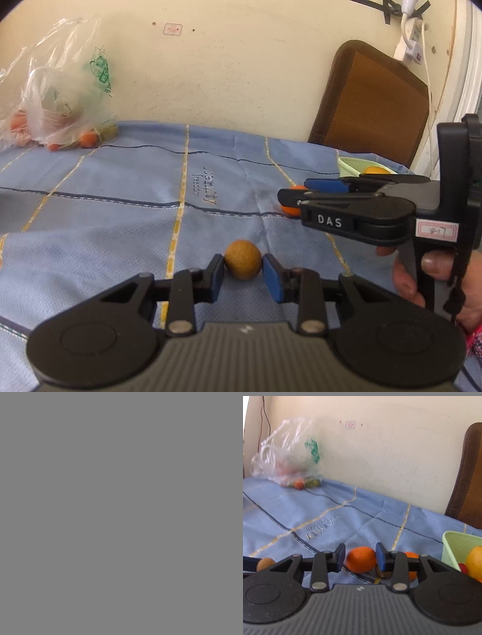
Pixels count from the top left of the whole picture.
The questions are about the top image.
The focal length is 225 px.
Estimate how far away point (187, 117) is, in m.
0.41
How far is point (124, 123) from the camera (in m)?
0.37
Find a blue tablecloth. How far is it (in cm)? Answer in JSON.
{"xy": [120, 211], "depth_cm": 19.1}
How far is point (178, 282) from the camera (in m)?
0.09
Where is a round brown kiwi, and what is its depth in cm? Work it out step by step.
Position in the image: (242, 259)
Endpoints: (243, 239), (243, 280)
Span in the image = 280 − 239 = 41 px
True span ≈ 2.8 cm
Depth = focal length × true span / span in the image = 225 × 2.8 / 41 = 15.4 cm
